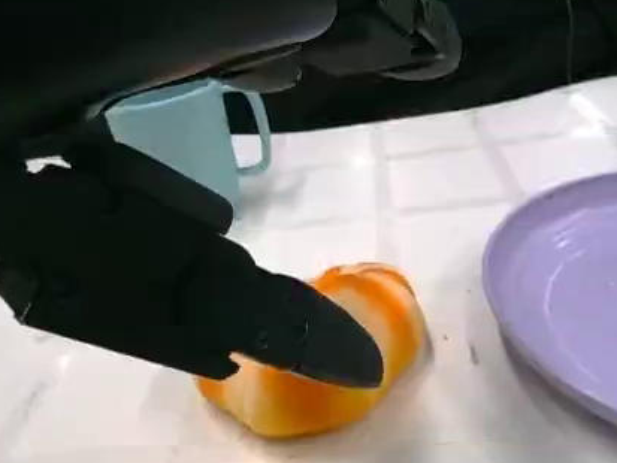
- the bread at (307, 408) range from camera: 236 mm
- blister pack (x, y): Not in the image
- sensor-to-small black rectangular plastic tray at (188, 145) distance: Small black rectangular plastic tray not found
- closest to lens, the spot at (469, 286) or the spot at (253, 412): The spot at (253, 412)
